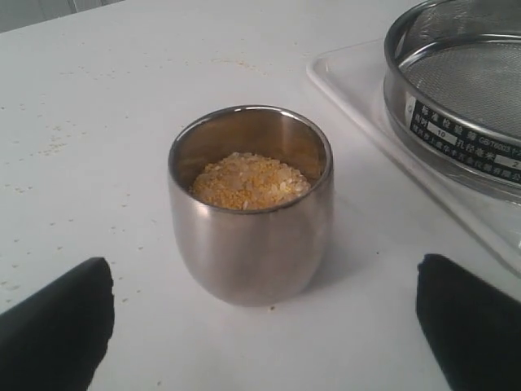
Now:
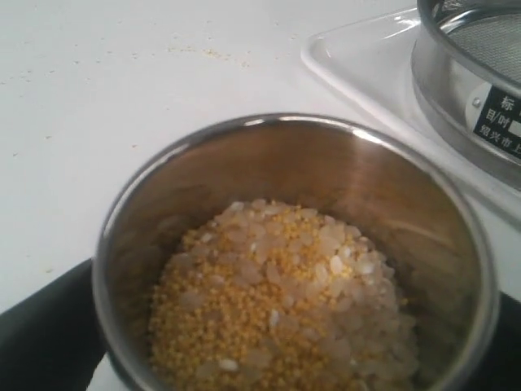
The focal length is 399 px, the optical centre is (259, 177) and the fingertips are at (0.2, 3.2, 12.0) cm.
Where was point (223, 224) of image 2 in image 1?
[227, 162]
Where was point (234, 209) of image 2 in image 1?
[234, 156]
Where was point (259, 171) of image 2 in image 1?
[247, 136]
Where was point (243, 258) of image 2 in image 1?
[235, 178]
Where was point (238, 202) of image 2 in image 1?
[236, 152]
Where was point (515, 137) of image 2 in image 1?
[431, 133]
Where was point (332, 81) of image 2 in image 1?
[325, 89]
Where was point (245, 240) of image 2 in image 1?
[237, 170]
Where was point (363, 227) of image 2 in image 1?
[303, 170]
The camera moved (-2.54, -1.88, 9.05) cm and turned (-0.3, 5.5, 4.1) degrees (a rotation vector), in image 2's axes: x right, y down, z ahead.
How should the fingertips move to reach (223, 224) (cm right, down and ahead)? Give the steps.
Same point in image 1: (227, 162)
Lens distortion: small
Corrected for the turn = (227, 162) rotated by (0.3, -5.5, -4.1) degrees = (187, 163)
Parallax in y = 163 - 224 = -61 px
Pixels from centre = 163 - 177 = -14 px
Depth = (focal length * move down - pixels from centre * move ahead) / parallax = (399 * (-1.88) - (-14) * 9.05) / (-61) = (-750.12 - (-126.7)) / (-61) = -623.42 / (-61) = 10.2 cm
Right of the camera = (x - centre x) * depth / focal length = (223 - 259) * 10.2 / 399 = -0.9 cm
Down from the camera = (y - centre y) * depth / focal length = (224 - 177) * 10.2 / 399 = 1.2 cm
From the fingertips = (right, down, depth) - fingertips = (-0.9, 1.2, 10.2) - (0.2, 3.2, 12.0) = (-1.1, -2.0, -1.8) cm
Would closing now pinch that exact spot? no
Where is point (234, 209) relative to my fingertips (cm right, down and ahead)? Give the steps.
Same point in image 1: (234, 156)
Lens distortion: small
Corrected for the turn = (234, 156) rotated by (0.3, -5.5, -4.1) degrees = (194, 157)
Parallax in y = 157 - 209 = -52 px
Pixels from centre = 157 - 177 = -20 px
Depth = (focal length * move down - pixels from centre * move ahead) / parallax = (399 * (-1.88) - (-20) * 9.05) / (-52) = (-750.12 - (-181)) / (-52) = -569.12 / (-52) = 10.9 cm
Right of the camera = (x - centre x) * depth / focal length = (234 - 259) * 10.9 / 399 = -0.7 cm
Down from the camera = (y - centre y) * depth / focal length = (209 - 177) * 10.9 / 399 = 0.9 cm
From the fingertips = (right, down, depth) - fingertips = (-0.7, 0.9, 10.9) - (0.2, 3.2, 12.0) = (-0.9, -2.3, -1.1) cm
Would closing now pinch that exact spot? no
